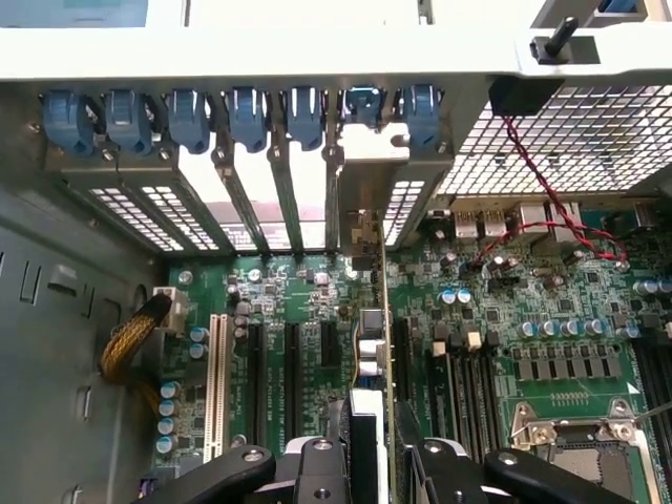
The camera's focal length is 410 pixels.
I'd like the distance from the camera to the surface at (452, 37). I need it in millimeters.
117mm
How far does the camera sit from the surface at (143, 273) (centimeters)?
23.2cm
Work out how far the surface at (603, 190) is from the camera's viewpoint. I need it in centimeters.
23.2cm
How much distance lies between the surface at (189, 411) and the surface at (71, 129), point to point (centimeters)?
15.5cm
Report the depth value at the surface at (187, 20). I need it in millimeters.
313mm
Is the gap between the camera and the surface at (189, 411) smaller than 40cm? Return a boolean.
true
